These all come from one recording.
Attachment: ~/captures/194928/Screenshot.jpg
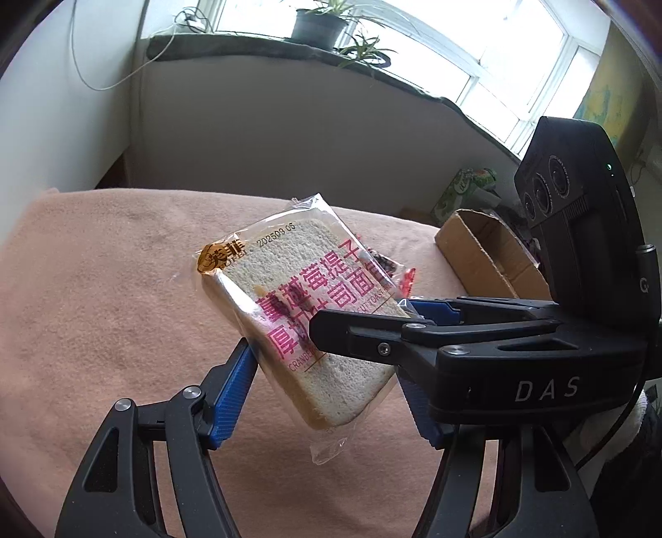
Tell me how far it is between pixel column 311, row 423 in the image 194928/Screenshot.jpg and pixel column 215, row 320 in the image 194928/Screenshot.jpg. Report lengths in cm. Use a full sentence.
The direct distance between pixel column 311, row 423 in the image 194928/Screenshot.jpg and pixel column 215, row 320 in the image 194928/Screenshot.jpg works out to 12.1 cm.
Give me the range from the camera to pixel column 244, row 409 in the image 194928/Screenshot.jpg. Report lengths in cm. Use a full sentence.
From the lens, pixel column 244, row 409 in the image 194928/Screenshot.jpg is about 15.1 cm away.
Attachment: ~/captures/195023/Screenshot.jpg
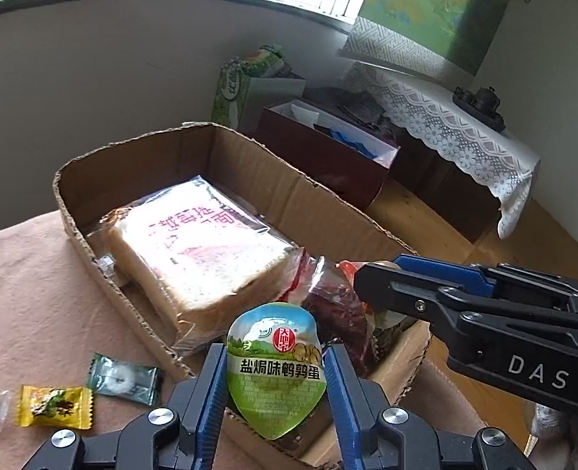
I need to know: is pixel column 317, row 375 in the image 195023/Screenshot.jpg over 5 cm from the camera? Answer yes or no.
yes
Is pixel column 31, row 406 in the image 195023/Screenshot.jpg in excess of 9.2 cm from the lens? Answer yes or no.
yes
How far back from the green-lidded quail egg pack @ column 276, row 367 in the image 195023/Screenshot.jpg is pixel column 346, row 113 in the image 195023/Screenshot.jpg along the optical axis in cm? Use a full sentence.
The camera's distance to pixel column 346, row 113 in the image 195023/Screenshot.jpg is greater than its distance to the green-lidded quail egg pack @ column 276, row 367 in the image 195023/Screenshot.jpg by 80.2 cm.
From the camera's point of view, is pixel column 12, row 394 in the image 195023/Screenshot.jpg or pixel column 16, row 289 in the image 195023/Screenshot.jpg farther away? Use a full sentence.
As for pixel column 16, row 289 in the image 195023/Screenshot.jpg and pixel column 12, row 394 in the image 195023/Screenshot.jpg, the farther away is pixel column 16, row 289 in the image 195023/Screenshot.jpg.
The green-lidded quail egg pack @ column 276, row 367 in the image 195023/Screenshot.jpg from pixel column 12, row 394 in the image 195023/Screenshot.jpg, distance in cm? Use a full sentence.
The actual distance between the green-lidded quail egg pack @ column 276, row 367 in the image 195023/Screenshot.jpg and pixel column 12, row 394 in the image 195023/Screenshot.jpg is close to 17.1 cm.
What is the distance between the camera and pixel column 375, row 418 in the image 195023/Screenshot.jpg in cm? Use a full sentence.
Along the camera's viewing axis, pixel column 375, row 418 in the image 195023/Screenshot.jpg is 7.5 cm out.
